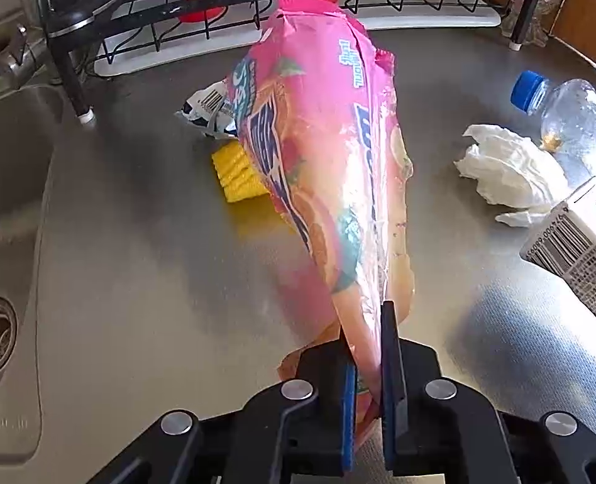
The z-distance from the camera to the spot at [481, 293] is 17.6 centimeters.
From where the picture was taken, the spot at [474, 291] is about 17.7 centimeters away.
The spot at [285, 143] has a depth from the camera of 9.9 centimeters.
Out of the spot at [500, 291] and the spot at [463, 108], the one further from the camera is the spot at [463, 108].
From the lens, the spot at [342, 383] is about 8.3 centimeters away.
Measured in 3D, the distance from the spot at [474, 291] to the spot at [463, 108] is 15.0 centimeters.
